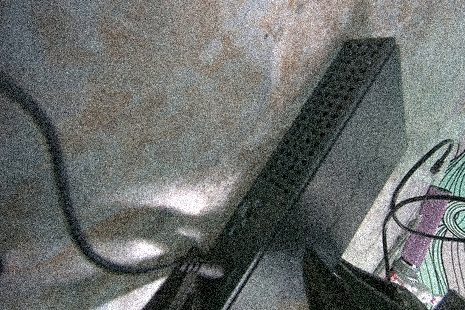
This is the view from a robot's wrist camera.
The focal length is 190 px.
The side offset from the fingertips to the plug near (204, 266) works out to 0.020 m left.
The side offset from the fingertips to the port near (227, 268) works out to 0.011 m left.
